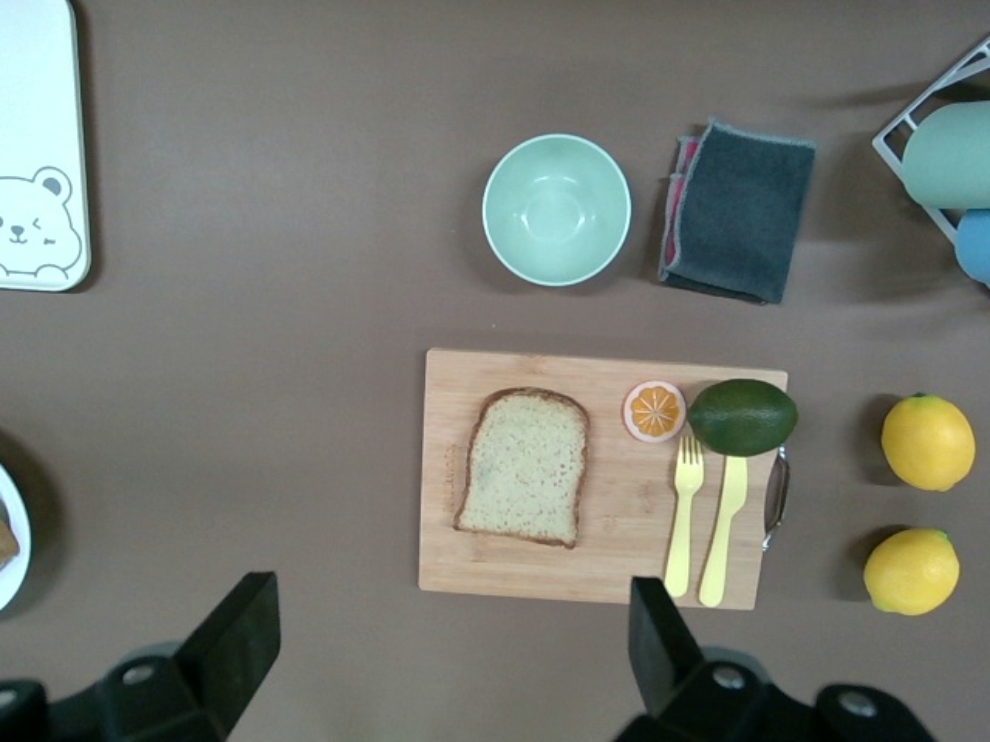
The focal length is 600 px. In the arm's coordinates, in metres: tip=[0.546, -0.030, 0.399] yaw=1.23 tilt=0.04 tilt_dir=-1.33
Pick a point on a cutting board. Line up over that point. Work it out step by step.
Cutting board: pixel (627, 501)
Going straight down, the gripper lands at: (498, 379)
Error right in the image: about 0.119 m
Error up in the image: about -0.118 m
Image right, in the arm's axes = (cos(yaw), sin(yaw)) = (cos(1.23), sin(1.23)) = (0.334, 0.942)
Image up, in the arm's axes = (-sin(yaw), cos(yaw)) = (-0.942, 0.334)
Move = error right * image right + error up * image up = 0.119 * (0.334, 0.942) + (-0.118) * (-0.942, 0.334) = (0.151, 0.073) m
Goal = tip + move = (0.546, -0.030) + (0.151, 0.073) = (0.697, 0.043) m
Distance to move = sqrt(0.151^2 + 0.073^2) = 0.168 m
Lined up before moving (within 0.02 m)? 0.168 >= 0.02, so no
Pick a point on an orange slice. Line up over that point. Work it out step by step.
Orange slice: pixel (655, 410)
Going straight down, the gripper lands at: (498, 379)
Error right in the image: about 0.142 m
Error up in the image: about -0.029 m
Image right, in the arm's axes = (cos(yaw), sin(yaw)) = (cos(1.23), sin(1.23)) = (0.334, 0.942)
Image up, in the arm's axes = (-sin(yaw), cos(yaw)) = (-0.942, 0.334)
Move = error right * image right + error up * image up = 0.142 * (0.334, 0.942) + (-0.029) * (-0.942, 0.334) = (0.075, 0.124) m
Goal = tip + move = (0.546, -0.030) + (0.075, 0.124) = (0.621, 0.094) m
Distance to move = sqrt(0.075^2 + 0.124^2) = 0.145 m
Lined up before moving (within 0.02 m)? 0.145 >= 0.02, so no
